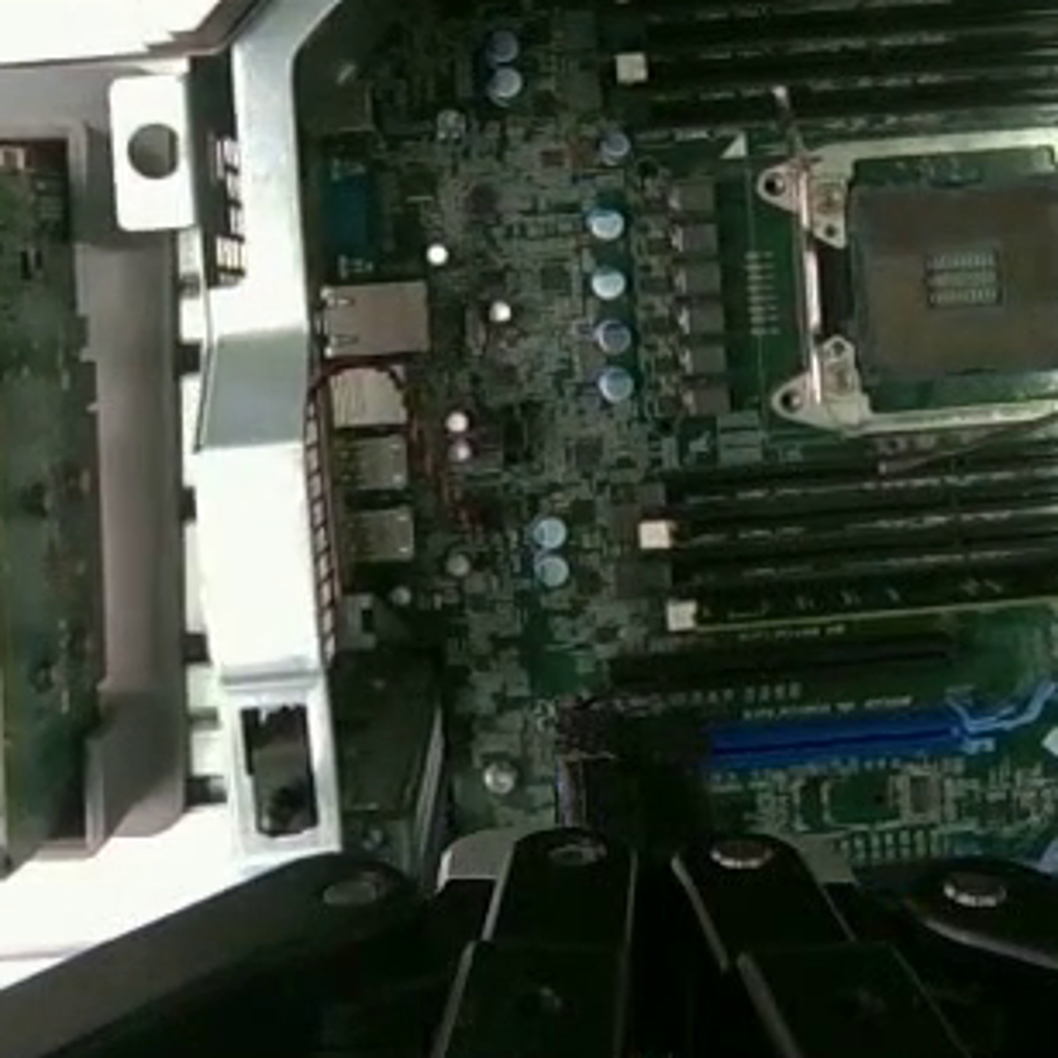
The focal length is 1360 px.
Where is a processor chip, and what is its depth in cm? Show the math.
Location: (963, 267)
Edge pixels: (959, 189), (969, 371)
Size in the image = sqrt((969 - 959)^2 + (371 - 189)^2) = 182 px
Real size ≈ 4.7 cm
Depth = focal length * real size / size in the image = 1360 * 4.7 / 182 = 35.1 cm
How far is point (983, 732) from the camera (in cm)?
34.6
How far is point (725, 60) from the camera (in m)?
0.35
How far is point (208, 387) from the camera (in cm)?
21.0
